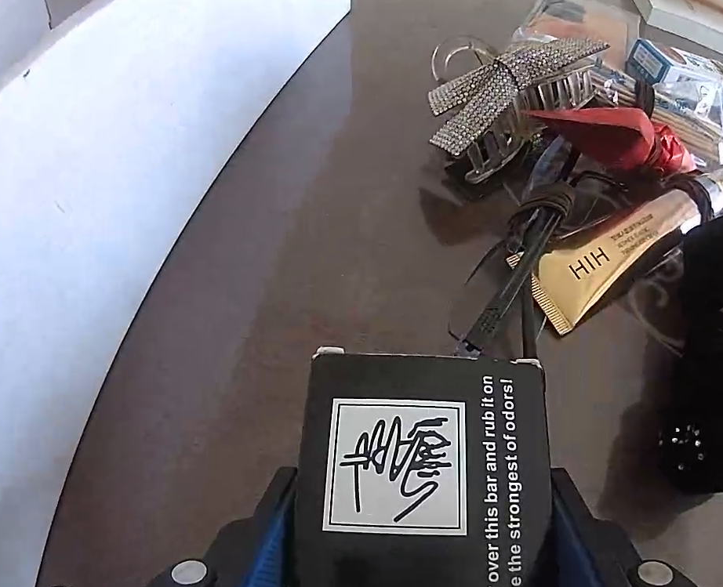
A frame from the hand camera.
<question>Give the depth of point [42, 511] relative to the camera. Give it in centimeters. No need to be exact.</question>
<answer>12</answer>
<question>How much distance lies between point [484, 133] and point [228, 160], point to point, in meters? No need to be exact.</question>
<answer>0.12</answer>
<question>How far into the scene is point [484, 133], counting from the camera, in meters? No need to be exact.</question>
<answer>0.18</answer>
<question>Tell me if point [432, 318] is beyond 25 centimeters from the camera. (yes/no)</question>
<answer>No.</answer>
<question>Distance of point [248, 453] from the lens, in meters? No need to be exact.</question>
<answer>0.14</answer>
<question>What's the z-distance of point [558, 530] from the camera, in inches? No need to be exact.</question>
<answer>3</answer>
